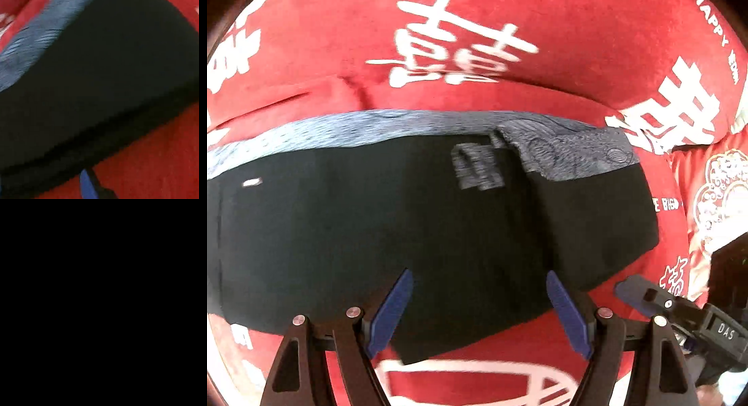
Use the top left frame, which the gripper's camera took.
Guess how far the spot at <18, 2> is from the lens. 23.9 centimeters
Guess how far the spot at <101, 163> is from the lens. 15.3 centimeters
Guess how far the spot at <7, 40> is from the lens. 26.6 centimeters
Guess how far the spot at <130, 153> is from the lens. 14.8 centimeters
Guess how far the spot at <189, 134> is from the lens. 13.3 centimeters
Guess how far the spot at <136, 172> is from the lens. 14.3 centimeters
